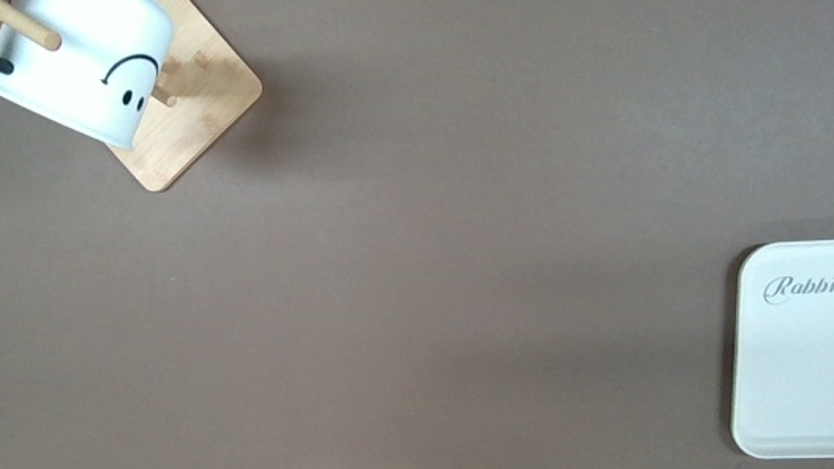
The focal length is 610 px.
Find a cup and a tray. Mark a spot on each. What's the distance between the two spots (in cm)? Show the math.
Cup: at (75, 41), depth ≈ 34.0 cm
Tray: at (790, 352), depth ≈ 60.6 cm
Difference in the image plane ≈ 62.6 cm
Depth difference = 60.6 - 34.0 = 26.6 cm
Distance = √(difference in the image plane² + depth difference²) = √(62.6² + 26.6²) = 68.0 cm
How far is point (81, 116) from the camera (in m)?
0.36
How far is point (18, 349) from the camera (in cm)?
68.1
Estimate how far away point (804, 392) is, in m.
0.61
